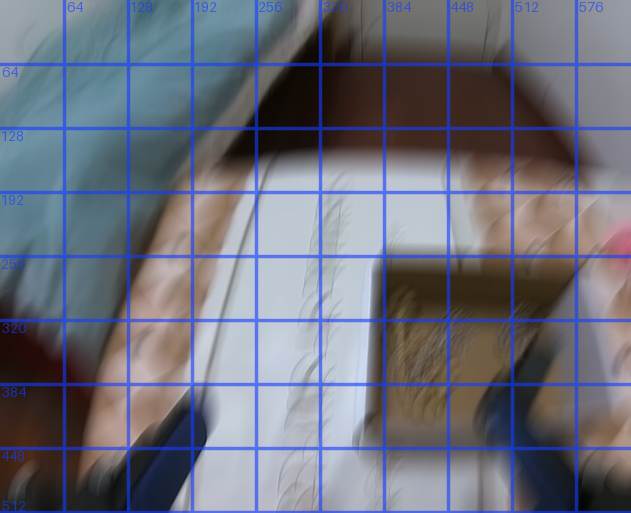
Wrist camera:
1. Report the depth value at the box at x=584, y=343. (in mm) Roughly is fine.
194
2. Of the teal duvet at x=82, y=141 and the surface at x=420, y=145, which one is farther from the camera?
surface at x=420, y=145
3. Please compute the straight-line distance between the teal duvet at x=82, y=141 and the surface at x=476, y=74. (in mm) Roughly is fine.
1969
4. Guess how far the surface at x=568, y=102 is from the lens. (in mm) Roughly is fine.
1040
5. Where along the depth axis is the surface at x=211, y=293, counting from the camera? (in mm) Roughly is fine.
317
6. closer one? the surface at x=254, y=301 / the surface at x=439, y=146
surface at x=254, y=301
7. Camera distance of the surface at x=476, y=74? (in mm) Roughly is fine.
1606
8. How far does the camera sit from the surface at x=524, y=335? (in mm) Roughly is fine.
248
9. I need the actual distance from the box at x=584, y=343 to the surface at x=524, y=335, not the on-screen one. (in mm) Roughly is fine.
59
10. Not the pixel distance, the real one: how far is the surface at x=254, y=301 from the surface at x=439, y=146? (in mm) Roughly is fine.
1082
